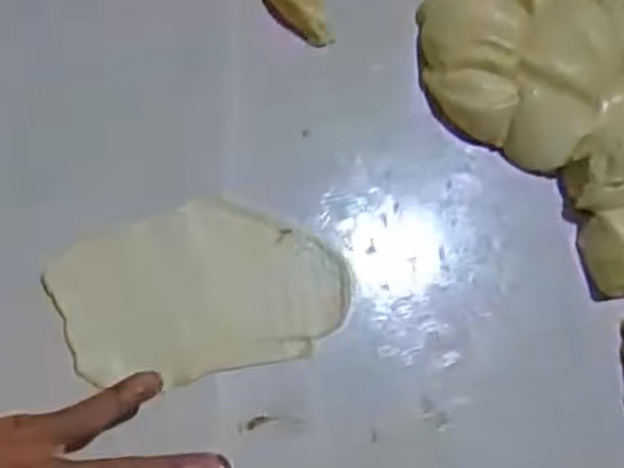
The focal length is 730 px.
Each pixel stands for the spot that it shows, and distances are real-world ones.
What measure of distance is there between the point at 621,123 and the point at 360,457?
9.27 inches

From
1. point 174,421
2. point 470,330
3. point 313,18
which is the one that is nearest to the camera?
point 174,421

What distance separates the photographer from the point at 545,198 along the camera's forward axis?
0.437 m

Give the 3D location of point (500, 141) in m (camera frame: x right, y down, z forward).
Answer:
(0.104, -0.052, 0.440)

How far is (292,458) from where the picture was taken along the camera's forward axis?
1.202 feet

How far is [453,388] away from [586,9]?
0.789 ft

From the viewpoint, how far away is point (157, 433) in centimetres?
35.5

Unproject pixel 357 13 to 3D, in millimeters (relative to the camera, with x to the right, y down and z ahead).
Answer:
(25, -131, 445)

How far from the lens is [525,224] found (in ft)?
1.450

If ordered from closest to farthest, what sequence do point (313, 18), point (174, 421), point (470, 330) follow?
point (174, 421) → point (313, 18) → point (470, 330)

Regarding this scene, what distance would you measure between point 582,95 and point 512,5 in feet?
0.214

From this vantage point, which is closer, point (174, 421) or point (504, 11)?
point (174, 421)

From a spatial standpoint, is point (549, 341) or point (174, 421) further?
point (549, 341)

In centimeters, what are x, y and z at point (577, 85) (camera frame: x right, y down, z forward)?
(14.8, -8.4, 44.7)

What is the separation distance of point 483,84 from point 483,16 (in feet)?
0.137

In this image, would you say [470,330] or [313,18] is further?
[470,330]

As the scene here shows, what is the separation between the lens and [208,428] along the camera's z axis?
1.186 feet

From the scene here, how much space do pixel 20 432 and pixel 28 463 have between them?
15mm

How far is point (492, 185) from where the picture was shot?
1.434ft

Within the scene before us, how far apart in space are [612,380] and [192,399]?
24.4 cm

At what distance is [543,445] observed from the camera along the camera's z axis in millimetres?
461

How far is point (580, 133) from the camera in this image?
1.441 feet

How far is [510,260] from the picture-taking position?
45.2 centimetres
